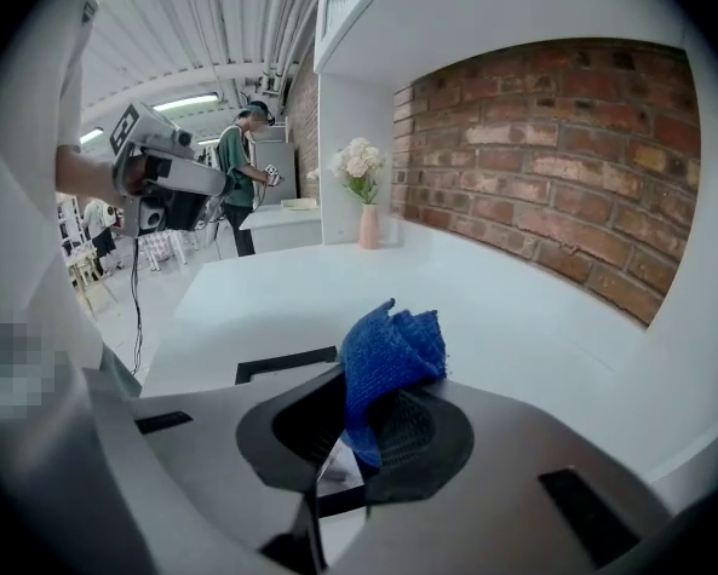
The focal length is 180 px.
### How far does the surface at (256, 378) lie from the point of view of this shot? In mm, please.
174 mm

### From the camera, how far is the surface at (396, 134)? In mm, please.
549 mm

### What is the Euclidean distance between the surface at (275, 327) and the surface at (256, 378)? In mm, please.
91 mm

